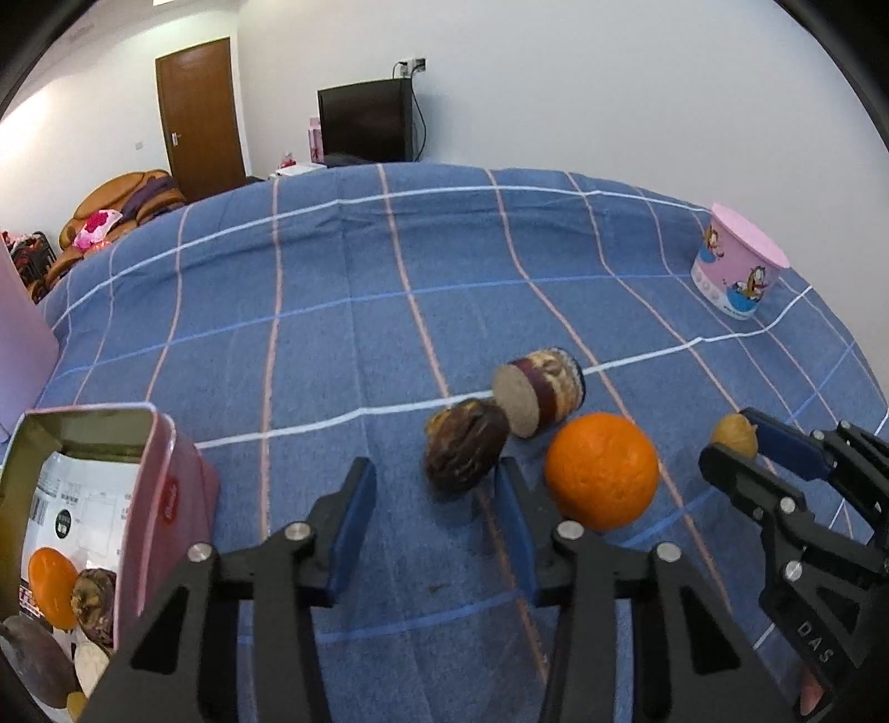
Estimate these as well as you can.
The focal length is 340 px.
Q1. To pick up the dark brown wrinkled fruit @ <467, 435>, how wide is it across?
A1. 0.033 meters

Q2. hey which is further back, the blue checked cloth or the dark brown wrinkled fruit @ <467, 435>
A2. The blue checked cloth

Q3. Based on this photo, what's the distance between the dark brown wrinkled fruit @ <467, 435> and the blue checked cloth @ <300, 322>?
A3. 0.140 meters

